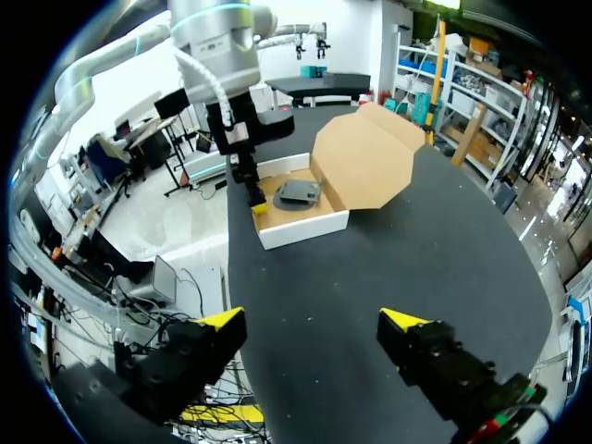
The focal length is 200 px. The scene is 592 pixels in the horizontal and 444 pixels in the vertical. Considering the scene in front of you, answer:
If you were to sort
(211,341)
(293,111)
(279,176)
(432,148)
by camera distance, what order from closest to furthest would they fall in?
(211,341) → (279,176) → (432,148) → (293,111)

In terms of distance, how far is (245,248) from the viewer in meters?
0.31

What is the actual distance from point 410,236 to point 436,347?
0.30 m

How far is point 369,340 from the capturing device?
0.22 metres

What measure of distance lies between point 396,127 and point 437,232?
21.3 centimetres

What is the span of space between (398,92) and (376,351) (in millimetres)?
3866

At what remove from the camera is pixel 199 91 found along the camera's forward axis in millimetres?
139

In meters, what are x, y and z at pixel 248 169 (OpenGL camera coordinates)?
(-0.085, 0.094, -0.250)

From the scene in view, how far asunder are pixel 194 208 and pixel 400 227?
1.69 metres

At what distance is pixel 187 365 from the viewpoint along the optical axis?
0.154 ft

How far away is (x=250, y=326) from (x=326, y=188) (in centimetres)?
27.9

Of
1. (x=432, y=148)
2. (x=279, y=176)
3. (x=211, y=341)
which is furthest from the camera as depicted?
(x=432, y=148)

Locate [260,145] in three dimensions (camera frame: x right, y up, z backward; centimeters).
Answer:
(-15.0, 28.0, -53.3)

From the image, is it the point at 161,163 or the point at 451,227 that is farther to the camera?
the point at 161,163

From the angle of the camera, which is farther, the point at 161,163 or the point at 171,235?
the point at 161,163

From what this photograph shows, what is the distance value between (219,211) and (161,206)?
32.29 inches

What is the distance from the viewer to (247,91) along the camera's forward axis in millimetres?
181

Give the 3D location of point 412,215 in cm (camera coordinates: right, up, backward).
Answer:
(20.4, 4.2, -34.6)

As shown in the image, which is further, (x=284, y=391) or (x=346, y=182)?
(x=346, y=182)

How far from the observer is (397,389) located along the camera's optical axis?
0.17 m

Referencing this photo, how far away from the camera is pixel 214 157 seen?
1.50 m

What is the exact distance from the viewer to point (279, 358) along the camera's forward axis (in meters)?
0.21

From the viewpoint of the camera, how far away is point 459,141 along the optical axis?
1.88 meters
